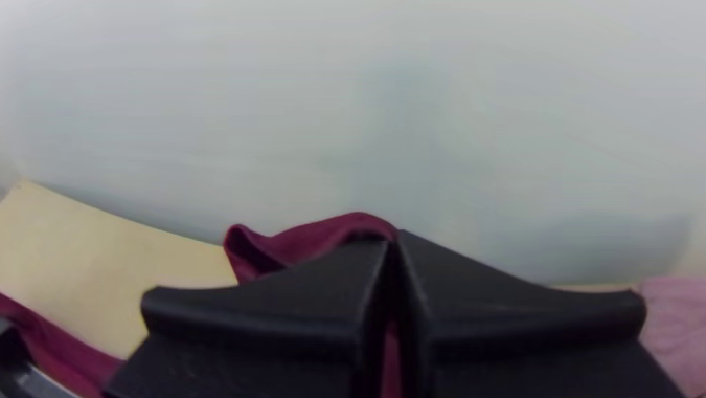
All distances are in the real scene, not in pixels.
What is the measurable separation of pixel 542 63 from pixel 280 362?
315mm

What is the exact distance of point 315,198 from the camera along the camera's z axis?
0.409 m

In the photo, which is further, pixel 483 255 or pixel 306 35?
pixel 483 255

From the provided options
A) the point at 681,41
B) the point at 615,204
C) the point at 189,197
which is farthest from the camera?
the point at 189,197

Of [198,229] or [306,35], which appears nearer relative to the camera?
[306,35]

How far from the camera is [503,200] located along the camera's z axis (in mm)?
374

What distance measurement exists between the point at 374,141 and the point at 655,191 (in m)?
0.361

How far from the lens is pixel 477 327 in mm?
38

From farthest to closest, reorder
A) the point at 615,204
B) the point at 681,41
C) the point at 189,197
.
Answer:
the point at 189,197, the point at 615,204, the point at 681,41

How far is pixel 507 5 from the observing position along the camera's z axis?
239mm

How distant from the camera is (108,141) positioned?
0.410m

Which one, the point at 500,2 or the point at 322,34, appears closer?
the point at 500,2

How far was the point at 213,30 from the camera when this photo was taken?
293mm

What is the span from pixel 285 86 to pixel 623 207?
422mm

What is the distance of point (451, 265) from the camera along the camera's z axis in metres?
0.067

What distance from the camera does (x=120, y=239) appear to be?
1.433ft

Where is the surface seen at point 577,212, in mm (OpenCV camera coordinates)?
(267, 24, 372)

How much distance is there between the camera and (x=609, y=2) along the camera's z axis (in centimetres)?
21.4

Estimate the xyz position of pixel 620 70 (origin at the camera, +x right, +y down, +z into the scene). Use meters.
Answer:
(0.250, -0.113, 0.252)

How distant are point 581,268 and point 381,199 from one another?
0.310m

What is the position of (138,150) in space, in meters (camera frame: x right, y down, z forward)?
(-0.284, -0.052, 0.409)

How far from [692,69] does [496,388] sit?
41.1 centimetres

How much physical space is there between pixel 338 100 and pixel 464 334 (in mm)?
307
